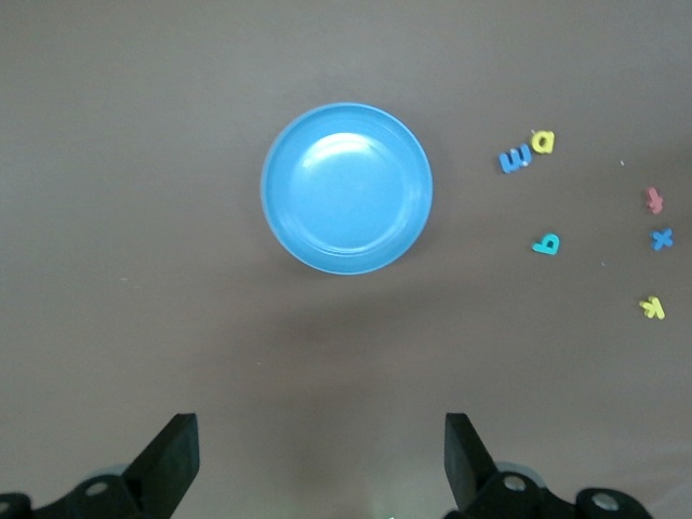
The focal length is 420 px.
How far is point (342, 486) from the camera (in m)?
0.612
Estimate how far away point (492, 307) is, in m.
0.554
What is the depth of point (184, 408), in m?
0.573
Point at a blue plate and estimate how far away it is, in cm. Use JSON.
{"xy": [347, 178], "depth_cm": 50.0}
